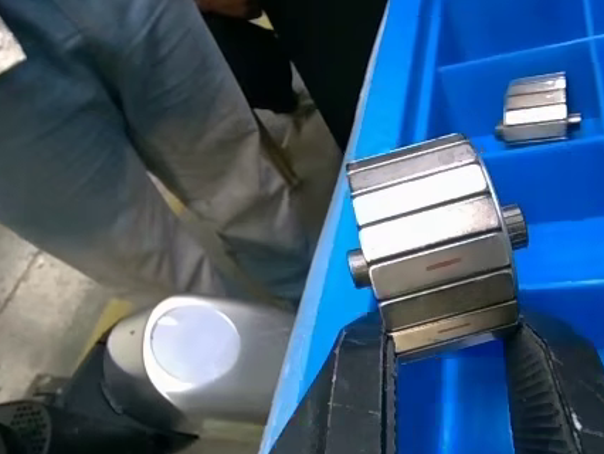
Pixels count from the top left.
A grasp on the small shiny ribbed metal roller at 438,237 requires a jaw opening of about 0.032 m.
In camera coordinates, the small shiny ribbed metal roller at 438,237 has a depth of 0.092 m.
